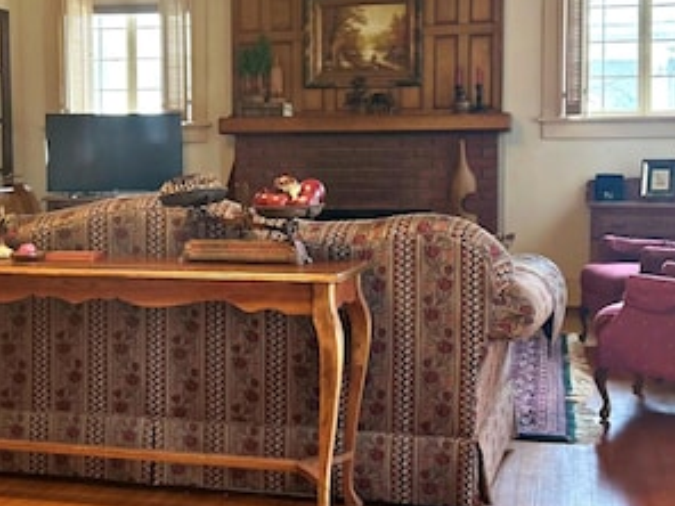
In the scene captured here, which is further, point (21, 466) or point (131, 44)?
point (131, 44)

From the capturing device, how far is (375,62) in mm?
7571

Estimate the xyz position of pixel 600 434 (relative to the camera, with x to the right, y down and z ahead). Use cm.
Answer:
(104, 72, 412)

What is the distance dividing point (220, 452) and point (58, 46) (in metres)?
5.73

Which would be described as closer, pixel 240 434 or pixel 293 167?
pixel 240 434

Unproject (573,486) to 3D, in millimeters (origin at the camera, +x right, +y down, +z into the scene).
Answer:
(788, 782, 3483)

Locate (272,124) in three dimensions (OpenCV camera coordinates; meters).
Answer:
(-0.49, -0.98, 7.50)

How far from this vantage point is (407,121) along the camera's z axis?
7.26 m

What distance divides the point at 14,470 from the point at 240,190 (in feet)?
14.4

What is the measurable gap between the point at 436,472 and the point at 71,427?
1216 mm

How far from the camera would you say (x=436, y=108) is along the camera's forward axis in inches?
297

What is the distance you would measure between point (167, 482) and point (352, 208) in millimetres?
4319

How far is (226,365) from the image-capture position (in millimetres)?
3230

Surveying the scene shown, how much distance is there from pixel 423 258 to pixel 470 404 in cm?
47

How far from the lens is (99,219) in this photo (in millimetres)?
3301

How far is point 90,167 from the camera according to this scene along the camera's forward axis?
7.70m

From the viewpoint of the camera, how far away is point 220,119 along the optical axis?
7.74 m

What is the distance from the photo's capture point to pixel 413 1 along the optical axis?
7.47 metres

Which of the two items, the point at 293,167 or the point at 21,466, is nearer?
the point at 21,466

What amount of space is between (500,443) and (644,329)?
0.94 metres

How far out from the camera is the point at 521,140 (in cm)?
749
